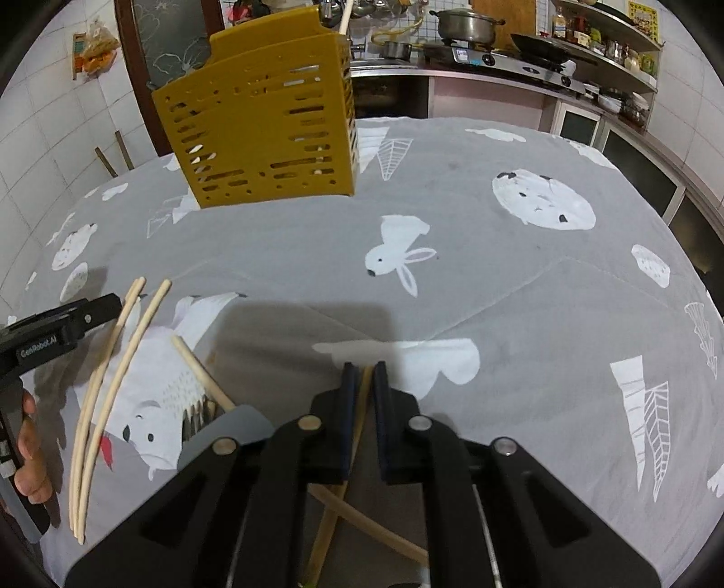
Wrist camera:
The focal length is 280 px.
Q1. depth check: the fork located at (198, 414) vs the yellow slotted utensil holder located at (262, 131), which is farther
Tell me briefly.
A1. The more distant is the yellow slotted utensil holder.

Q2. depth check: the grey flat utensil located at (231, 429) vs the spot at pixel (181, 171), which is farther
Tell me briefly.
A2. The more distant is the spot at pixel (181, 171).

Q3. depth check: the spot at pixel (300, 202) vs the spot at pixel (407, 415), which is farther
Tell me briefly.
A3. The more distant is the spot at pixel (300, 202).

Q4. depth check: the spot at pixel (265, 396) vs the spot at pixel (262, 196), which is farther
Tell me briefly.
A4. The more distant is the spot at pixel (262, 196).

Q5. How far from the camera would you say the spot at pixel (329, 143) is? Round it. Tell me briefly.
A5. The camera is 7 inches from the spot at pixel (329, 143).

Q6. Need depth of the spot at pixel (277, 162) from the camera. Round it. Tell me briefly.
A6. Somewhere near 8 inches.

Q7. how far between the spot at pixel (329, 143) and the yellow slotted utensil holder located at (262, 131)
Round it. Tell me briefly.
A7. They're about 2 inches apart.

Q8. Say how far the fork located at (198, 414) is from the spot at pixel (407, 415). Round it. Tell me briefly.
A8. It's about 4 inches.

